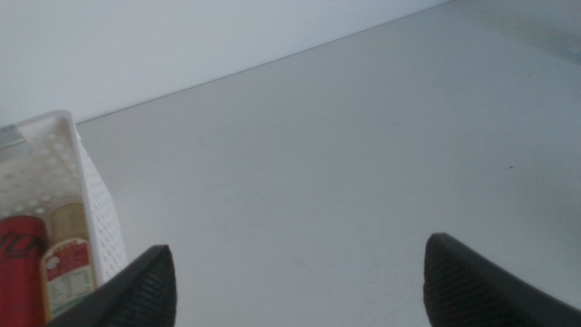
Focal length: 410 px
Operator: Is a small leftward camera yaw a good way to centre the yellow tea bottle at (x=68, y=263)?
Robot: Yes
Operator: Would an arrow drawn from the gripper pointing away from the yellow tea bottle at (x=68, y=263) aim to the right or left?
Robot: Right
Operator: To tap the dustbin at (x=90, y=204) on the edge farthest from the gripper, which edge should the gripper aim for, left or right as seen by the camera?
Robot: Left
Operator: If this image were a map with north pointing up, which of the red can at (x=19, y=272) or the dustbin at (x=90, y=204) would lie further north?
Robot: The dustbin
